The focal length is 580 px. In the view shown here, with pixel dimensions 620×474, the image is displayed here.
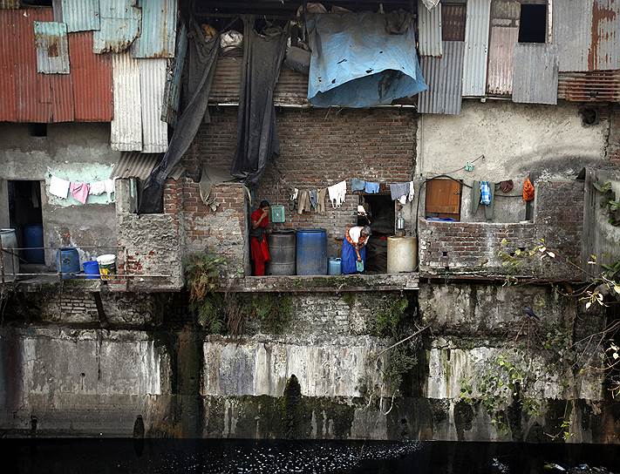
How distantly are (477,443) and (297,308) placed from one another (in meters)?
3.64

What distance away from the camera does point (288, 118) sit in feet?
31.8

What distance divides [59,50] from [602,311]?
9243 millimetres

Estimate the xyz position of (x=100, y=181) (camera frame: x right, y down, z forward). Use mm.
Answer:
(-3388, -897, 9422)

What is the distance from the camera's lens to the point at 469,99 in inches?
370

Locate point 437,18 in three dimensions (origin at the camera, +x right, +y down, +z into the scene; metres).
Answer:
(1.99, -3.41, 9.09)

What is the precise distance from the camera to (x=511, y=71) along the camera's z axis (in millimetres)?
9164

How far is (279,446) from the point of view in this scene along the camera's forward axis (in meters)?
9.38

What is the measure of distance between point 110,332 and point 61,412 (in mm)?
1571

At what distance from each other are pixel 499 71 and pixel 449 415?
552cm

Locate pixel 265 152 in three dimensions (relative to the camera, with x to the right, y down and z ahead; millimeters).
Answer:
(-706, -1335, 9234)

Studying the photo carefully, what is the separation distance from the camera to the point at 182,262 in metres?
8.77

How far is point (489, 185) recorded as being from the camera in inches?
375

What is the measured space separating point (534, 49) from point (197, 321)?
6823mm

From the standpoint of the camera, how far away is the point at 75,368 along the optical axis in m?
9.30

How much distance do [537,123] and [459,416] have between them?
4901mm

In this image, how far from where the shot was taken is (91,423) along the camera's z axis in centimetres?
942

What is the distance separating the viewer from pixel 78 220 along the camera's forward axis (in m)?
9.58
